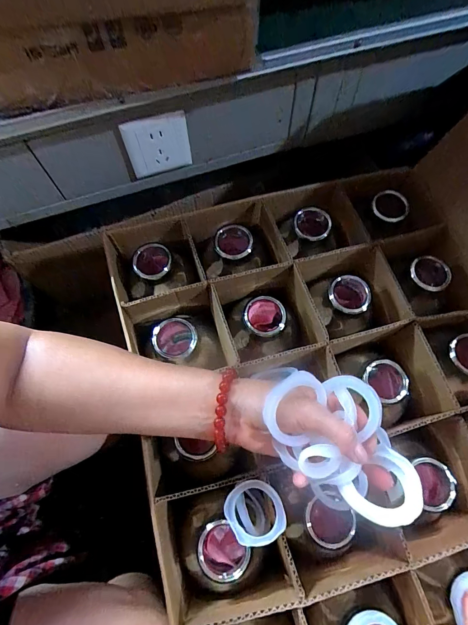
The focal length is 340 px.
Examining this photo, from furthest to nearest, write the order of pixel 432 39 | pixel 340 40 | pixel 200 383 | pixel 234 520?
1. pixel 432 39
2. pixel 340 40
3. pixel 234 520
4. pixel 200 383

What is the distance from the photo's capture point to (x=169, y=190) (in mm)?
546

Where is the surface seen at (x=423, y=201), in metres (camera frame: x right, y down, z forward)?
(0.264, -0.154, 0.470)

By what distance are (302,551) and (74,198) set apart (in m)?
0.564

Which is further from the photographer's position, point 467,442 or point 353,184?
point 353,184

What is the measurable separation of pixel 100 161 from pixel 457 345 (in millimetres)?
525

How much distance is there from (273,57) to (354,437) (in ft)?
1.390

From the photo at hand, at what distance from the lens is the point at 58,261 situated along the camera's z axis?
605 mm

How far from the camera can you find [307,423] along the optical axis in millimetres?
261

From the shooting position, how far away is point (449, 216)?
44.9 centimetres

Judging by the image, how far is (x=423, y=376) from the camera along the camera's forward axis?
16.19 inches

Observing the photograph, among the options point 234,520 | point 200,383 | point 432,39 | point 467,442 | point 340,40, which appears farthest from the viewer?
point 432,39

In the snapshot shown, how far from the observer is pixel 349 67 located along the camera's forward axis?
0.457 meters

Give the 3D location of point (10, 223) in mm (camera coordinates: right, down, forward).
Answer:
(-333, -133, 502)

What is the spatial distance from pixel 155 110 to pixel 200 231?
163mm

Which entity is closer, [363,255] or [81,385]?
[81,385]

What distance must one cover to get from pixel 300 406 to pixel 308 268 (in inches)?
9.12

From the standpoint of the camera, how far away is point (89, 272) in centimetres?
64.8

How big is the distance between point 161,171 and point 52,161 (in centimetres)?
14.3

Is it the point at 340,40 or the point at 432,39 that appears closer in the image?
the point at 340,40

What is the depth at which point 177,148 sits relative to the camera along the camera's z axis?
1.546ft

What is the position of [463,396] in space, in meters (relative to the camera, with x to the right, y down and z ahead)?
(0.293, 0.107, 0.431)

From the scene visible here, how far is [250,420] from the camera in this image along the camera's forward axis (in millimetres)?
279
